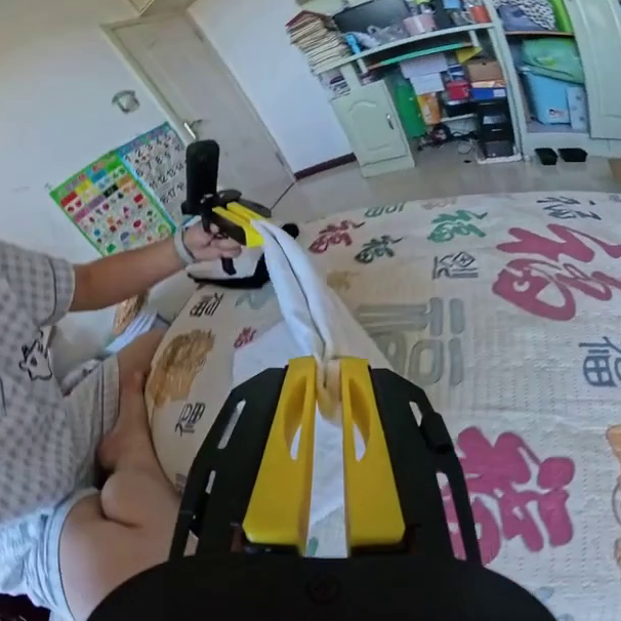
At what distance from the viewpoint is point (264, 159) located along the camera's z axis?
2.455m

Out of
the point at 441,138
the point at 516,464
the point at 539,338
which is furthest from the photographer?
the point at 441,138

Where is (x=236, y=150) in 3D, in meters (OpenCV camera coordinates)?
(-0.603, -1.315, 2.159)

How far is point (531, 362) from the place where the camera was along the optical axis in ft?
0.746

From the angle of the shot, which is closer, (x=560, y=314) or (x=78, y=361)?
(x=560, y=314)

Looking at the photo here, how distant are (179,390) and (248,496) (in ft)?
1.556

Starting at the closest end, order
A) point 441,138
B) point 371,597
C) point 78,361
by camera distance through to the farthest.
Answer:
point 371,597 < point 78,361 < point 441,138

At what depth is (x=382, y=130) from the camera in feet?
5.537

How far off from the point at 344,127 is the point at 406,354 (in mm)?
1963

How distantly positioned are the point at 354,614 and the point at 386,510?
2.6 centimetres

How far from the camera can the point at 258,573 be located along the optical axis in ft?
0.126

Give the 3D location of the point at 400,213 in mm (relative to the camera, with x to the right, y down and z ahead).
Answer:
(173, -196, 545)

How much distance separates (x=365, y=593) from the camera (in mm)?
34

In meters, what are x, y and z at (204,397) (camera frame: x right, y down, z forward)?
(-0.168, 0.130, 0.420)

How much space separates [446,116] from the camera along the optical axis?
5.622ft

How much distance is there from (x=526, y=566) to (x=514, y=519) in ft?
0.131

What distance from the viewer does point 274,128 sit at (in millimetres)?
2444

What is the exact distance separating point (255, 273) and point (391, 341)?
0.344m

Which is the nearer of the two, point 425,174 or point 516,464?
point 516,464

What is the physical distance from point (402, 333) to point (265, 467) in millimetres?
289

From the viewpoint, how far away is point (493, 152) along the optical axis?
1395 mm

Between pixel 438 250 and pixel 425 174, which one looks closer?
pixel 438 250

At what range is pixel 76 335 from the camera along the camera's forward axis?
1130mm
